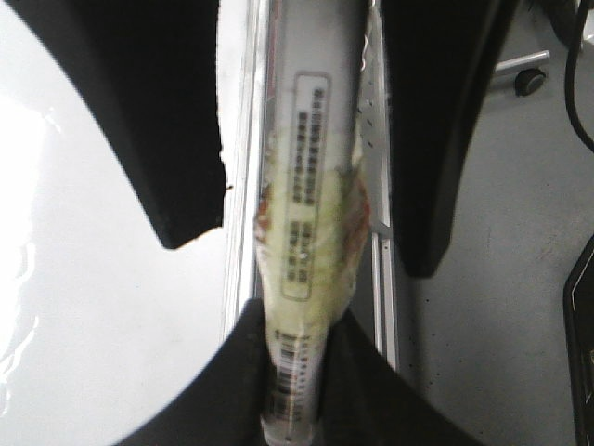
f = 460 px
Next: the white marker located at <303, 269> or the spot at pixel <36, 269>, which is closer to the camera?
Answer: the white marker located at <303, 269>
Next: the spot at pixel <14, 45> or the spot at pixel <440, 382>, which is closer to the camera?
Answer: the spot at pixel <14, 45>
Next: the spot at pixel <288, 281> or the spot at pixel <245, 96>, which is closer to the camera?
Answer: the spot at pixel <288, 281>
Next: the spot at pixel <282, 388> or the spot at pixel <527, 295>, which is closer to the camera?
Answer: the spot at pixel <282, 388>
